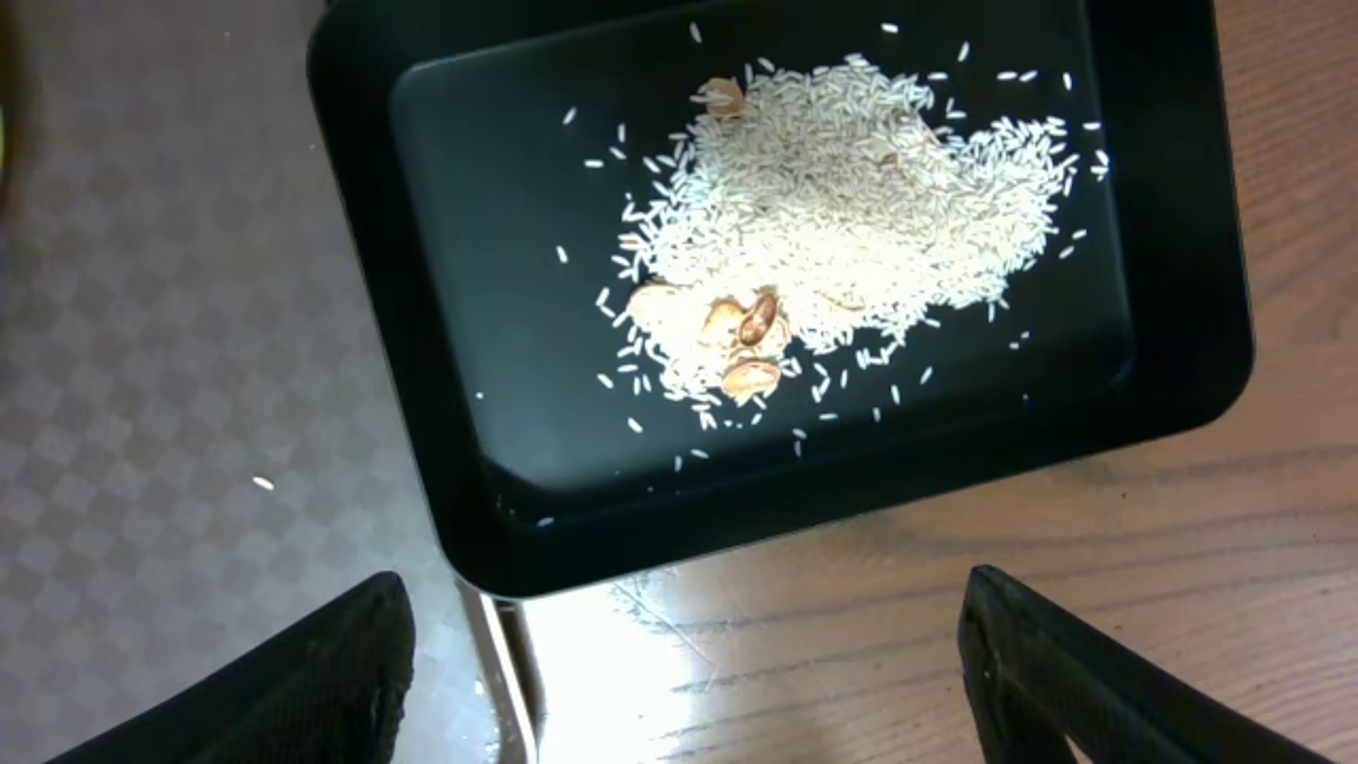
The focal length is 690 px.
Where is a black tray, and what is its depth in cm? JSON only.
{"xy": [450, 81], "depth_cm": 23.2}
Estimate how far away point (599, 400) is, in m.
0.248
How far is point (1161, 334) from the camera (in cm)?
25.6
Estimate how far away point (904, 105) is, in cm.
24.5
